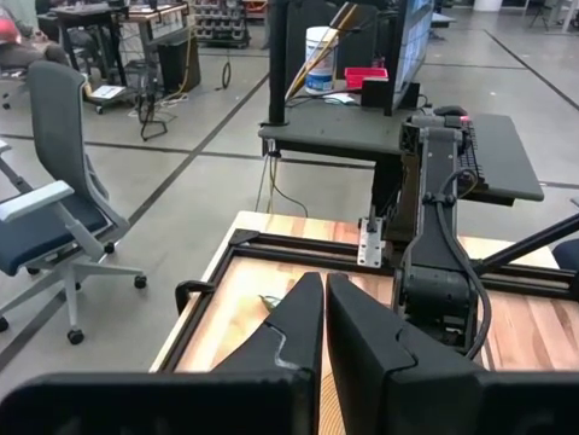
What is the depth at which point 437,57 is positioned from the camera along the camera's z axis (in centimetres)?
558.8

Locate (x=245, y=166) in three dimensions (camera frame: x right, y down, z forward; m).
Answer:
(-0.346, -0.401, 3.060)

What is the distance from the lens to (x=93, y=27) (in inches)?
148.99

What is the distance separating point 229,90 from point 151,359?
3612mm

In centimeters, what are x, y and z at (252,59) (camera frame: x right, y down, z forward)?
(-53.2, -226.4, 562.0)

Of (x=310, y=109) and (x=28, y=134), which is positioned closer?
(x=310, y=109)

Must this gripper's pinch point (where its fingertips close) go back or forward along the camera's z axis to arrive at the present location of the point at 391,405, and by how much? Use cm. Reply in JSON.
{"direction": "back", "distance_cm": 5.3}

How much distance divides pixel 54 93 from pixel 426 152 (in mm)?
1572

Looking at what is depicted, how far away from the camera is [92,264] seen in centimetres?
190.8

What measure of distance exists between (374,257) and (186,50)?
4156 millimetres

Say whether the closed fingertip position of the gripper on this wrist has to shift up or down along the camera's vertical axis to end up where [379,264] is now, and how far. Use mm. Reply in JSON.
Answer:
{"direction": "down", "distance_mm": 81}

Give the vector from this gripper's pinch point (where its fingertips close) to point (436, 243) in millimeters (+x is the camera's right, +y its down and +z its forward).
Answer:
(144, 7, 301)

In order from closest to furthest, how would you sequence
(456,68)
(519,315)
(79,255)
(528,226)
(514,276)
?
(519,315)
(514,276)
(79,255)
(528,226)
(456,68)

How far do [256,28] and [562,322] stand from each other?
6.262 metres

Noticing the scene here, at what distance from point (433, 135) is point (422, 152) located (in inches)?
1.06

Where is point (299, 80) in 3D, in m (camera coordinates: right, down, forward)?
(0.033, -0.456, 1.303)

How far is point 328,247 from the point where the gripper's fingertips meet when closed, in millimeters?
800

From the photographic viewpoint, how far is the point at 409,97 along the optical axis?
1.232 metres

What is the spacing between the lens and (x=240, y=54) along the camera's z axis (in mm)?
5775

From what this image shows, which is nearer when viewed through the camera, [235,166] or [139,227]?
[139,227]

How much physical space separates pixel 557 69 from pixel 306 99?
5374 millimetres

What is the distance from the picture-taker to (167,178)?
2911mm

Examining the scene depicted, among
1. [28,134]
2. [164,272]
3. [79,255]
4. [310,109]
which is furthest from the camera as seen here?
[28,134]

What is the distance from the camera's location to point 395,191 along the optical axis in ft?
3.531

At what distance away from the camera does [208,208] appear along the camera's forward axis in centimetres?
258.1

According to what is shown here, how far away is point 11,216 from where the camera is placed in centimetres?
127.8

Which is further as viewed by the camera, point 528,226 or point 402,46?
point 528,226
